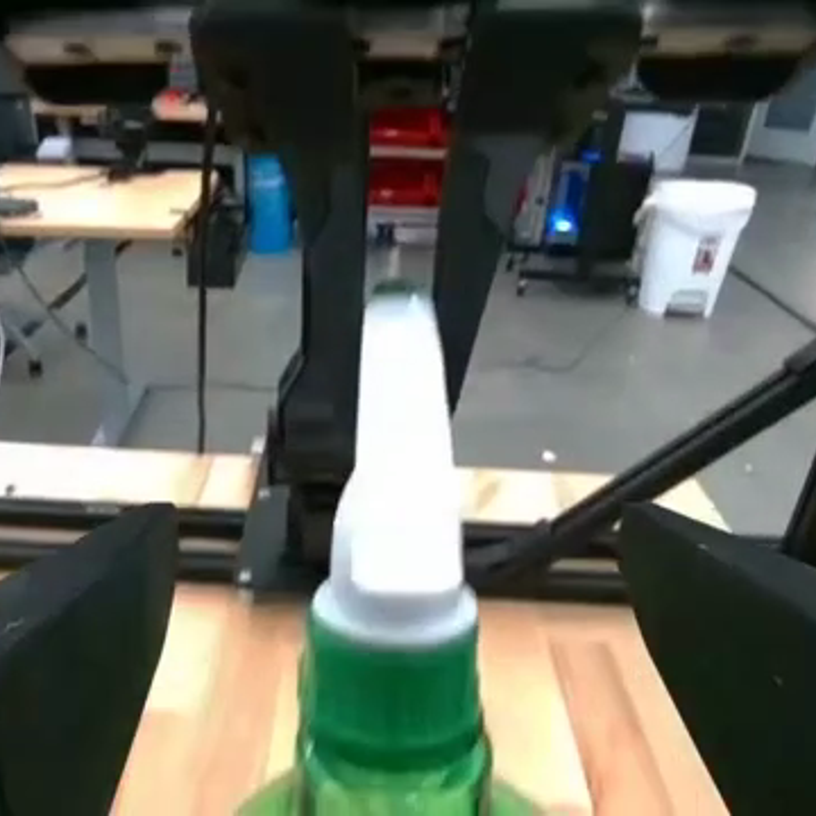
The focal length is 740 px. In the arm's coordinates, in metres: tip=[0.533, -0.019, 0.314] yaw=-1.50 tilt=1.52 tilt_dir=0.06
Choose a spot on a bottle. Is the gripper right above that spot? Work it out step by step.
Bottle: pixel (391, 758)
Spot straight below the gripper: (407, 542)
Gap right in the image ≈ -0.001 m
Gap up in the image ≈ -0.013 m
Image right, in the arm's axes = (cos(yaw), sin(yaw)) = (cos(-1.50), sin(-1.50)) = (0.071, -0.997)
Image up, in the arm's axes = (-sin(yaw), cos(yaw)) = (0.997, 0.071)
Move = gap right × image right + gap up × image up = -0.001 × (0.071, -0.997) + (-0.013) × (0.997, 0.071) = (-0.013, 0.000) m
Target = tip + move = (0.533, -0.019) + (-0.013, 0.000) = (0.520, -0.019) m
Length of the move = √((-0.013)² + 0.000²) = 0.013 m
Lined up (within 0.02 m)? 0.013 < 0.02, so yes
